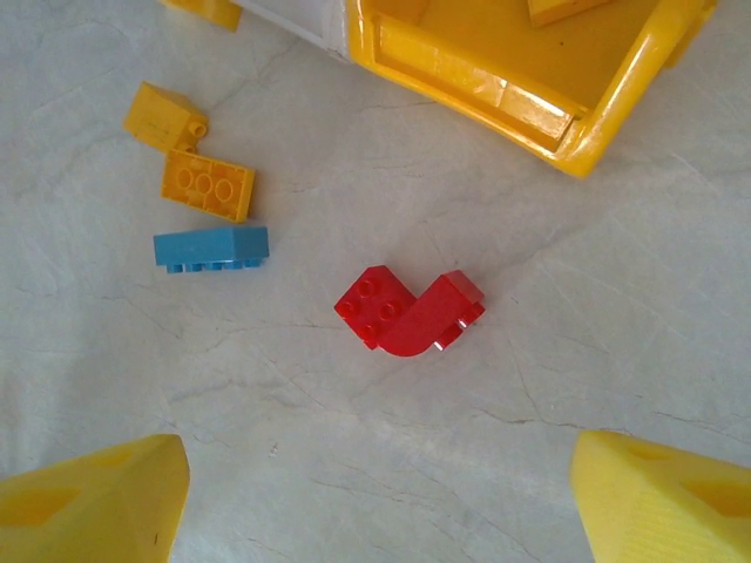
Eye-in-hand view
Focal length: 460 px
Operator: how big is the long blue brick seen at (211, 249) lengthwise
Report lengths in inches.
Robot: 2.7in.
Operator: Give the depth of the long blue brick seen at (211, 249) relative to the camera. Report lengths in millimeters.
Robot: 263mm.
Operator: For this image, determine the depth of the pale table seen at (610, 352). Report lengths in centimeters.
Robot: 21.0cm.
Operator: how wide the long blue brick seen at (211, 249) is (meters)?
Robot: 0.024m.
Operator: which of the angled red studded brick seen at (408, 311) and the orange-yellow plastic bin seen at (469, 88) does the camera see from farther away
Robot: The angled red studded brick.
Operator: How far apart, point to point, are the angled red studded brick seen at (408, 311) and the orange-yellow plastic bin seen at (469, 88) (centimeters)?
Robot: 9.9cm.
